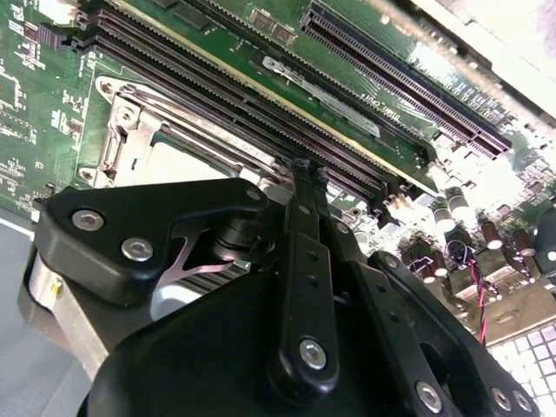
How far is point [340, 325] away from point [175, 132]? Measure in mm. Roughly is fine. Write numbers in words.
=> one hundred eight millimetres
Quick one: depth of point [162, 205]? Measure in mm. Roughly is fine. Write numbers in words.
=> eighty-seven millimetres
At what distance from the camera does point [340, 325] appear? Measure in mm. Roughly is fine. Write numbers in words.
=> eighty-three millimetres
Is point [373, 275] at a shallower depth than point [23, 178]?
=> yes
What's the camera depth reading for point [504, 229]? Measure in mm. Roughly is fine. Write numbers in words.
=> one hundred sixty-three millimetres
